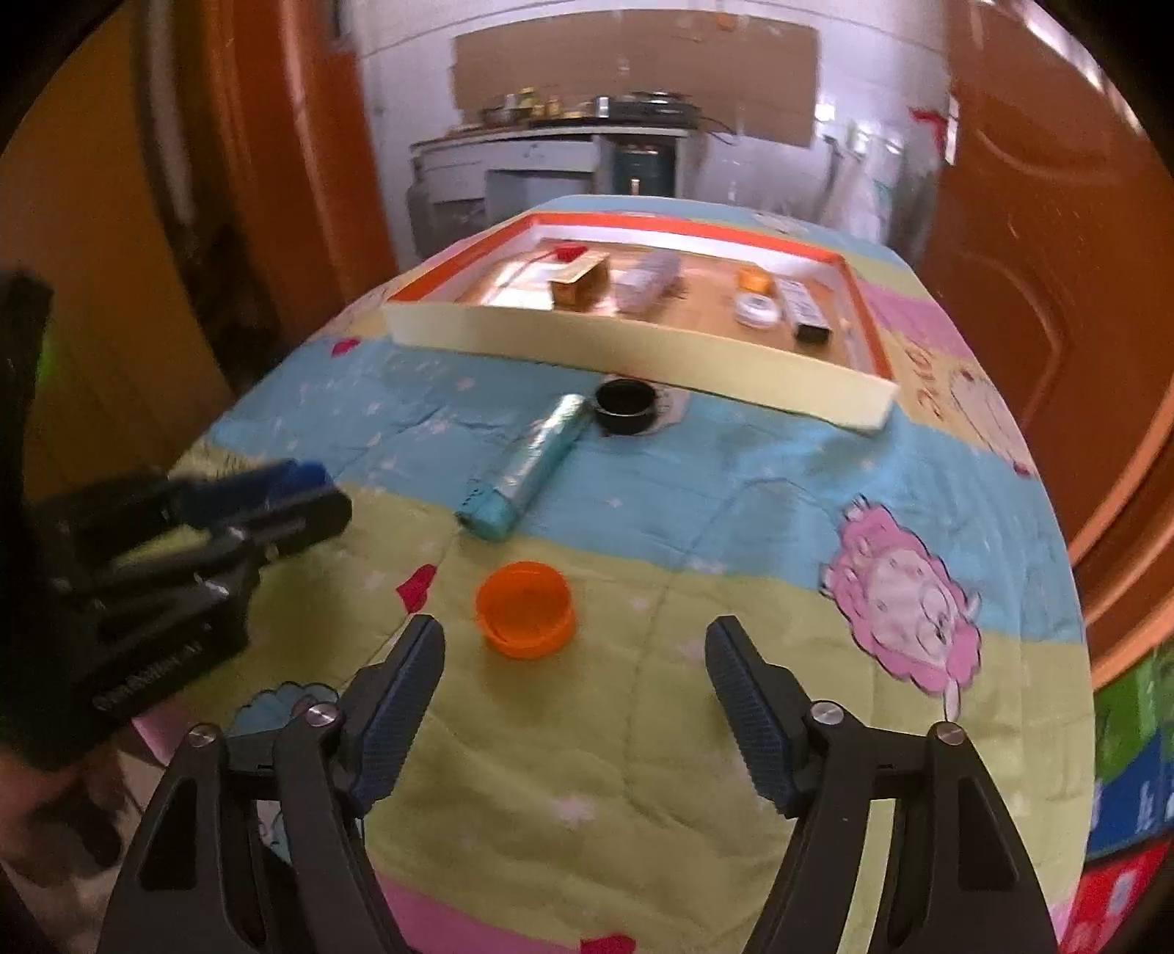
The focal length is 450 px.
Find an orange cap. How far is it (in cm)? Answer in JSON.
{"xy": [523, 606], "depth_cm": 14.0}
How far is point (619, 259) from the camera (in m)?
0.35
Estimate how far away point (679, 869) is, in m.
0.09
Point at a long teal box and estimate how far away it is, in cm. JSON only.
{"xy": [533, 463], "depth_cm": 17.9}
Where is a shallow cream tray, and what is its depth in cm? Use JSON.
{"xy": [661, 346], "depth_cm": 21.0}
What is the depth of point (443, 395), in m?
0.23
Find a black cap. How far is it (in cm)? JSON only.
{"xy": [626, 404], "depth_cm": 20.6}
